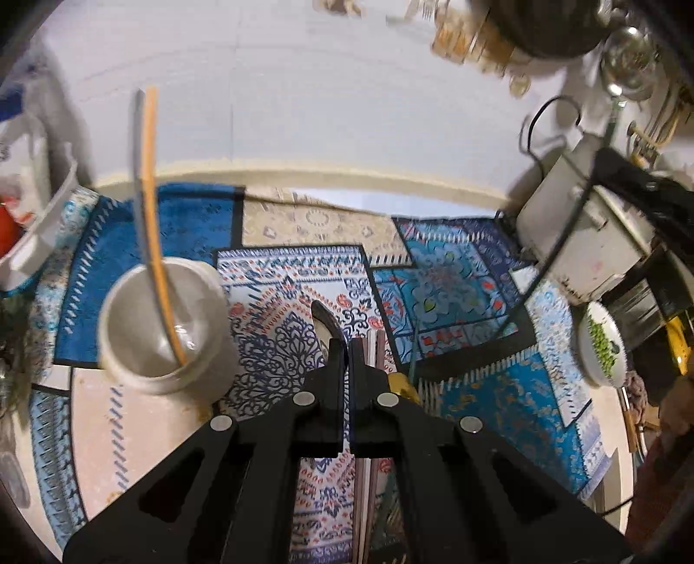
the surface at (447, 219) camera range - 41.5 centimetres
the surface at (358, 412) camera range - 7.8 centimetres
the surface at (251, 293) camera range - 25.7 centimetres
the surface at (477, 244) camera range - 39.1 centimetres
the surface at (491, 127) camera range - 32.9 centimetres
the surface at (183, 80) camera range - 19.0 centimetres
